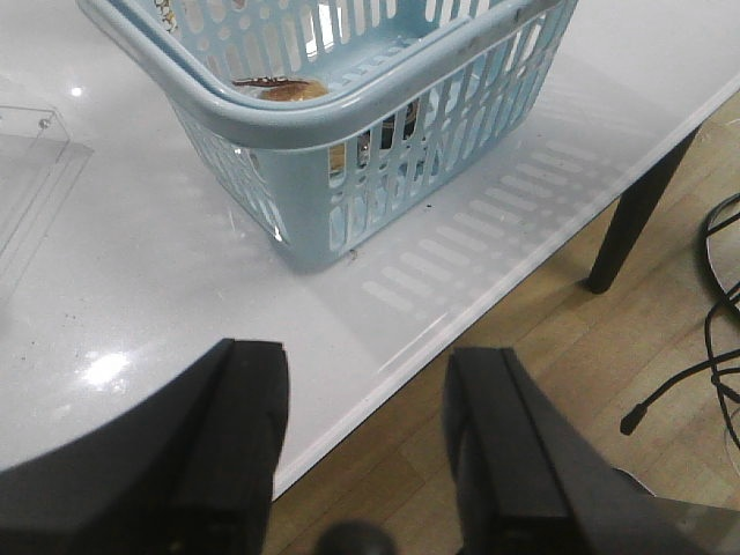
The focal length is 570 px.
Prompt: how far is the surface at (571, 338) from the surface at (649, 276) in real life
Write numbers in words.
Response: Twenty-six centimetres

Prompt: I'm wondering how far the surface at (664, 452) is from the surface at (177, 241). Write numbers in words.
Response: One hundred six centimetres

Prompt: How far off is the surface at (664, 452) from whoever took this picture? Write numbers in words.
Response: One hundred eleven centimetres

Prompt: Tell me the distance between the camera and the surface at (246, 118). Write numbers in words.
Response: Twenty-five centimetres

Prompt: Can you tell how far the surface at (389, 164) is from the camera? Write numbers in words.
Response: Thirty-seven centimetres

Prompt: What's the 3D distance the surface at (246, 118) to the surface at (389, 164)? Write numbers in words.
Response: Thirteen centimetres

